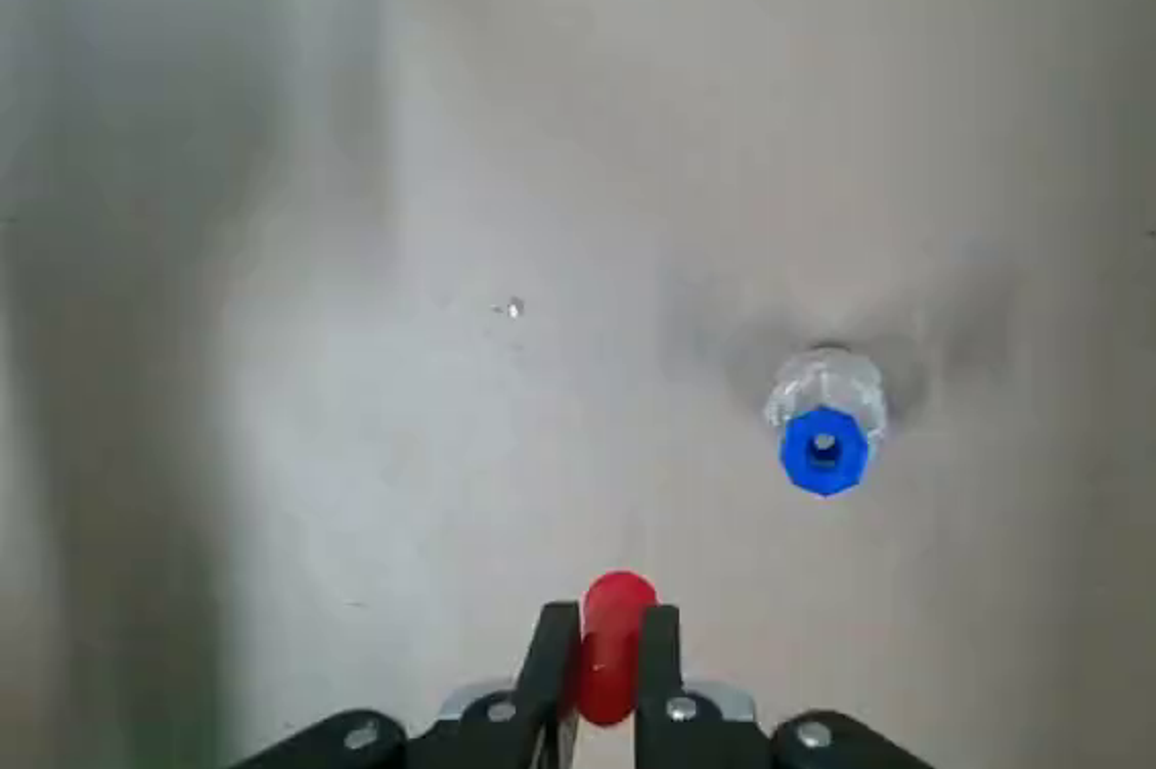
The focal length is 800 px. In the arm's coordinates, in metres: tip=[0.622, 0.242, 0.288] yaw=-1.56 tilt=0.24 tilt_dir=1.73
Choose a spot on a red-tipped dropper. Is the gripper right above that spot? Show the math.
Red-tipped dropper: at (614, 657)
Spot straight below the gripper: (614, 642)
Error right in the image: about 0.004 m
Error up in the image: about 0.005 m
Image right, in the arm's axes = (cos(yaw), sin(yaw)) = (cos(-1.56), sin(-1.56)) = (0.011, -1.000)
Image up, in the arm's axes = (-sin(yaw), cos(yaw)) = (1.000, 0.011)
Move = error right * image right + error up * image up = 0.004 * (0.011, -1.000) + 0.005 * (1.000, 0.011) = (0.005, -0.004) m
New position = tip + move = (0.622, 0.242) + (0.005, -0.004) = (0.627, 0.238) m
Length of the move = sqrt(0.005^2 + (-0.004)^2) = 0.006 m
Lined up (within 0.02 m)? 0.006 < 0.02, so yes
